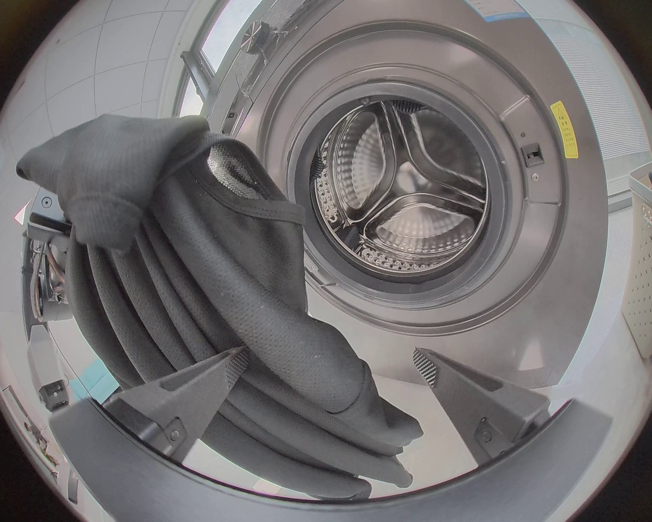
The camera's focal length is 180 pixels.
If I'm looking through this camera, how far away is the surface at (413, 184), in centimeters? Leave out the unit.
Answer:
41.2
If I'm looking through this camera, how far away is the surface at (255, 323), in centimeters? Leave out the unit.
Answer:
7.3
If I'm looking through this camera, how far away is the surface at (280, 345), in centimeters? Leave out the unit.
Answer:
7.3
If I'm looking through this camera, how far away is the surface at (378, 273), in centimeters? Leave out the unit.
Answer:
34.8
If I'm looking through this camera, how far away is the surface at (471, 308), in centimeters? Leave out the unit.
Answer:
21.3
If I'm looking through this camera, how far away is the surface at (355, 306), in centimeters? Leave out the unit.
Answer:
36.3
